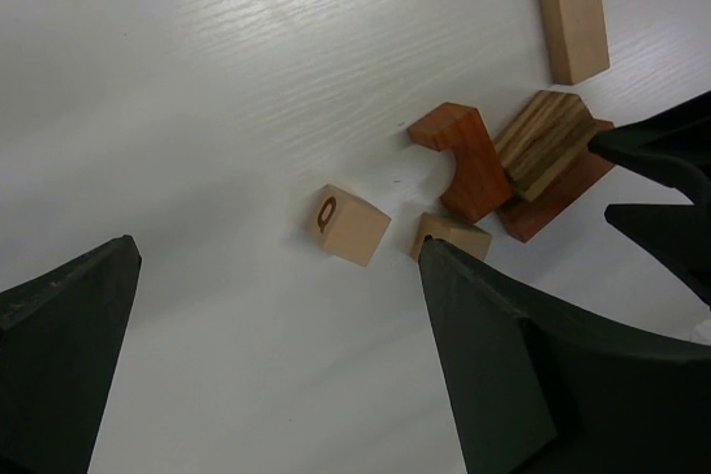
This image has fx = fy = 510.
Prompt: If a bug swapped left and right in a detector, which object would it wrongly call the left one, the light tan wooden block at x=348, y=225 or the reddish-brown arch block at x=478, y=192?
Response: the reddish-brown arch block

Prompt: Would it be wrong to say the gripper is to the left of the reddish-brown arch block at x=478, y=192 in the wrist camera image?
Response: no

